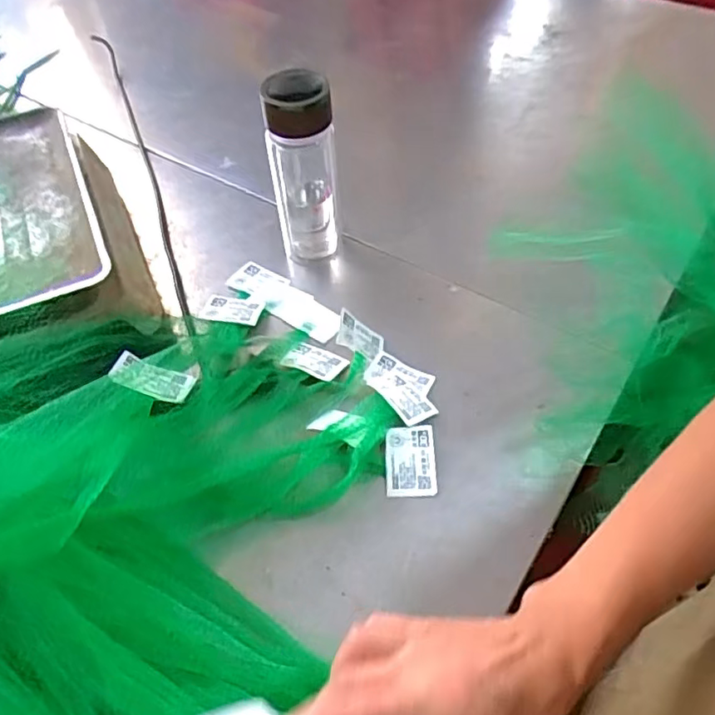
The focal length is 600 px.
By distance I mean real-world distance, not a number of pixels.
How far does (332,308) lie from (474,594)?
0.32m

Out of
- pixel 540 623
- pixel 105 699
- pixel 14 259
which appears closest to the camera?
pixel 540 623

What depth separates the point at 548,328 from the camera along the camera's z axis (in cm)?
60.2

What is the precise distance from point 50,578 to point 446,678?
0.26m

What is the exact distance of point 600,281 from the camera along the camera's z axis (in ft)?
2.00

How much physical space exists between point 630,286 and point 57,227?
1.885 ft

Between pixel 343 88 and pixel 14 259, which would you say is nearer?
pixel 14 259

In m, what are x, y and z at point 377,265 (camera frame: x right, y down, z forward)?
(0.023, -0.105, 0.682)

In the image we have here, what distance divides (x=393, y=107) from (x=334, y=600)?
2.614ft

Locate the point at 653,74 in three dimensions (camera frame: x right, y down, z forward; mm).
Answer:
(473, -453, 958)

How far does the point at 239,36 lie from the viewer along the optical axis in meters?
1.05

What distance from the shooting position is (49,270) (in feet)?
1.80

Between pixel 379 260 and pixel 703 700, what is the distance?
1.624ft

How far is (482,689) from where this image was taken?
0.30 metres

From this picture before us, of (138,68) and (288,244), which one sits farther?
(138,68)

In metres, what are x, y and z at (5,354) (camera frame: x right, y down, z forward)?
(-0.262, -0.002, 0.446)

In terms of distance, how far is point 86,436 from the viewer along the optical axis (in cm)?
42.4

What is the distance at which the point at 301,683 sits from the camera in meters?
0.39

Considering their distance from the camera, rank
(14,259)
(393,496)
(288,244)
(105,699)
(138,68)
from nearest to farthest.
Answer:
(105,699)
(393,496)
(14,259)
(288,244)
(138,68)

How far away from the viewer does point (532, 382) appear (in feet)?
1.88

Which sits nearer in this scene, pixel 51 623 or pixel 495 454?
pixel 51 623

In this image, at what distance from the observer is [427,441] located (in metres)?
0.52

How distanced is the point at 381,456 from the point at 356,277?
232mm
